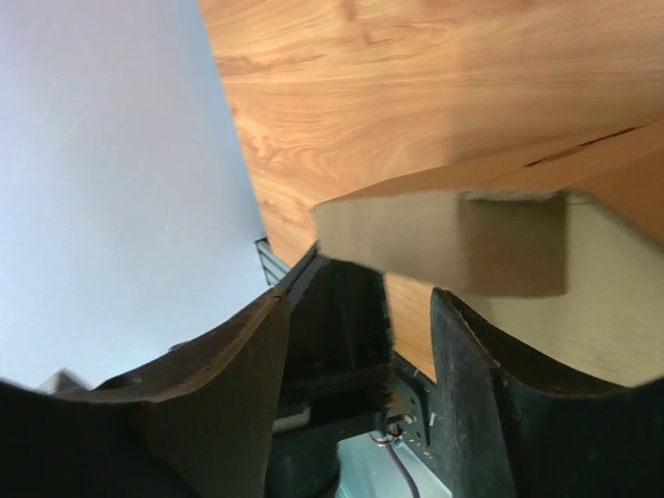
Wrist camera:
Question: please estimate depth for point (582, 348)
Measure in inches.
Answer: 8.0 inches

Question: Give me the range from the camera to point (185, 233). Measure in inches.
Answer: 25.4 inches

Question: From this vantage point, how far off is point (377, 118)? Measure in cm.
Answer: 28.5 centimeters

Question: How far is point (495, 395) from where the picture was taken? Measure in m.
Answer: 0.072 meters

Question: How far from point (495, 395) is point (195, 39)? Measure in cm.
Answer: 61.0 centimeters

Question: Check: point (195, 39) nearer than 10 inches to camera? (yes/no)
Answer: no

